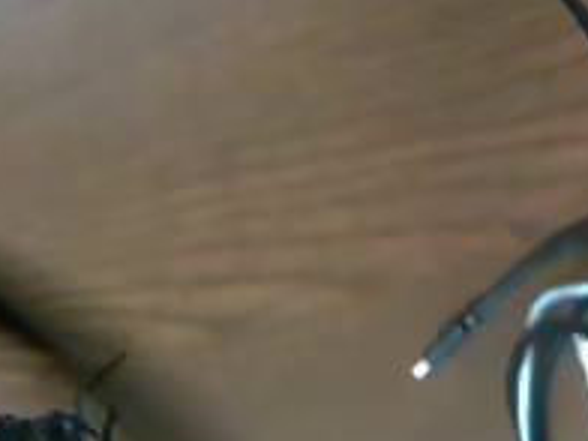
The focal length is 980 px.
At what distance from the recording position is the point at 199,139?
47.7cm

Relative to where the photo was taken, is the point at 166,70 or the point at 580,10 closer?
the point at 580,10

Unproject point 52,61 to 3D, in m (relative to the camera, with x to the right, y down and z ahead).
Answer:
(-0.124, -0.086, 0.564)

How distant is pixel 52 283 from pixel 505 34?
29.6 cm

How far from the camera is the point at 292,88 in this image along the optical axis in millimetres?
435

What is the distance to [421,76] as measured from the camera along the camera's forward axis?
1.263 ft

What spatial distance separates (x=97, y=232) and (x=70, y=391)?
0.08 m

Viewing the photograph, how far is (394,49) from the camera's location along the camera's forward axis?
0.40m

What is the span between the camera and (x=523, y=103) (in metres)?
0.35

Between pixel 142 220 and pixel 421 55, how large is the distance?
0.588 ft

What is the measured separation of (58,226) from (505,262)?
0.28 m

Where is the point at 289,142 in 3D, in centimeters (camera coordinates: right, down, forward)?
(0.0, -3.4, 43.6)

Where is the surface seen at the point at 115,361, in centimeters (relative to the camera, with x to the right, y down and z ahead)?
(-8.1, 6.7, 51.2)

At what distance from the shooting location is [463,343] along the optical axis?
0.37m

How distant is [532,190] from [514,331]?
5.2cm

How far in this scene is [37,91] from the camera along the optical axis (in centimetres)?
57.2

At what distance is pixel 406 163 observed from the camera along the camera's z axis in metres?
0.39

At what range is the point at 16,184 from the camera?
58.1cm

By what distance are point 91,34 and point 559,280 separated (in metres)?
0.30
